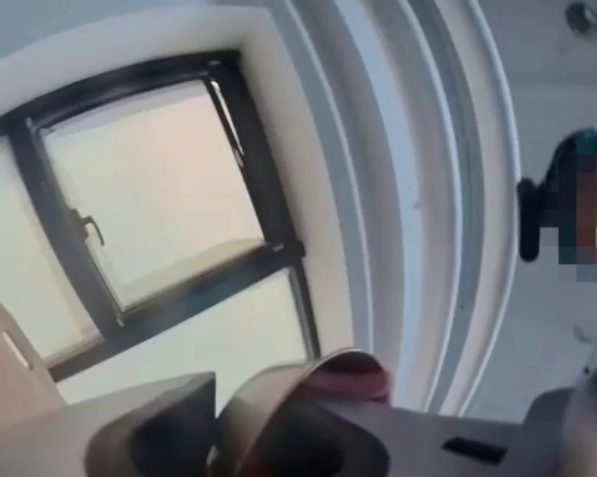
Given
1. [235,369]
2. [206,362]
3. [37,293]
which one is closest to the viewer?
[37,293]

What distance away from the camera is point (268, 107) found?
2.759 feet

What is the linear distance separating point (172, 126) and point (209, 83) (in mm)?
233

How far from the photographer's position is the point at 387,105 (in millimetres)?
751

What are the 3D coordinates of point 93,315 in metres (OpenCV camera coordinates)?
(-0.716, 0.265, 0.546)

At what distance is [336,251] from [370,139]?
44.9 cm

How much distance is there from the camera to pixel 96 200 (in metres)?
0.585

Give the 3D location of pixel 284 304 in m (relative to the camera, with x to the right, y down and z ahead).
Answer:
(-0.064, 0.343, 1.132)

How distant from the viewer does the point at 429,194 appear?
73.6 cm

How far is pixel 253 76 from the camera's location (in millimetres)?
811

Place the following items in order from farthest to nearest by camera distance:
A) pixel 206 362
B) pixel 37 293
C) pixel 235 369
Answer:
pixel 235 369 > pixel 206 362 > pixel 37 293

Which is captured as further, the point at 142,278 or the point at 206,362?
the point at 206,362

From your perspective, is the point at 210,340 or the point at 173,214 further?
the point at 210,340

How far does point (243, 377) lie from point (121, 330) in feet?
2.228

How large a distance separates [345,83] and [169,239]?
912 mm

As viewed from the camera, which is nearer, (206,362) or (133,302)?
(133,302)

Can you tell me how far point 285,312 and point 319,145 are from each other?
81.1 centimetres

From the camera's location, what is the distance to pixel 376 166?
2.917 feet

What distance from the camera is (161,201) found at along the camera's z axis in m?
0.735

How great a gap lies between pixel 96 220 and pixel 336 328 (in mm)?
1154

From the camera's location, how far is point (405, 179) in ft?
2.689

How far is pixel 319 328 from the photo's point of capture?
121.0 cm

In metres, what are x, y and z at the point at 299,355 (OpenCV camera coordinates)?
(0.031, 0.698, 1.258)
